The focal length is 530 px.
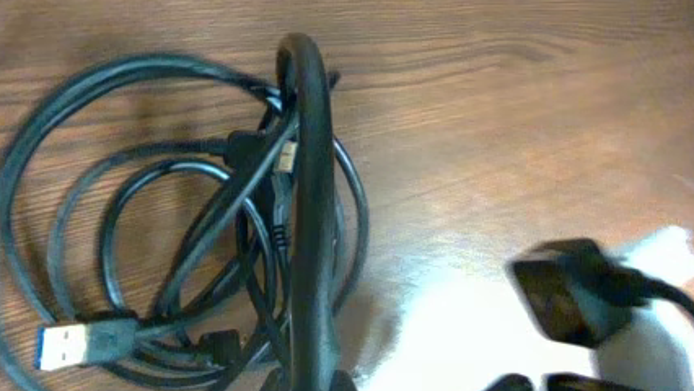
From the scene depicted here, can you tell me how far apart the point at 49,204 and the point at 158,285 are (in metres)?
0.06

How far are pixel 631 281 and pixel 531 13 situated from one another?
0.28m

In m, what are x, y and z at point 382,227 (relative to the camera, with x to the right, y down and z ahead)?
(0.021, 0.020, 0.331)

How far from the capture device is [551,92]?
44.1 centimetres

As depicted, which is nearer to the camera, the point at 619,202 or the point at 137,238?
the point at 137,238

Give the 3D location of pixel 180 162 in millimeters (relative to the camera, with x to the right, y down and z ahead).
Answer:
(-82, -16, 255)

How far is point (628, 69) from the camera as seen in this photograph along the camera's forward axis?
0.51m

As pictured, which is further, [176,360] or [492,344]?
[492,344]

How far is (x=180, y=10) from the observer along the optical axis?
0.880ft

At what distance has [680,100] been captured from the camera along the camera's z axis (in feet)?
1.86

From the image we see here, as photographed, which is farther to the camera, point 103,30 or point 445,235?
point 445,235

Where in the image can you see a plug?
[77,347]

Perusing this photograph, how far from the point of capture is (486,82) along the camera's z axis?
1.301 feet

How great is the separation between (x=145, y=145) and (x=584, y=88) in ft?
1.24

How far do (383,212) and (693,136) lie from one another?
430 millimetres

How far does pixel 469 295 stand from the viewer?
0.37m

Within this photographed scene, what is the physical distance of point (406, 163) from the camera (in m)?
0.35

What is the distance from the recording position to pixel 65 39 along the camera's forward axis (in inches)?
9.30
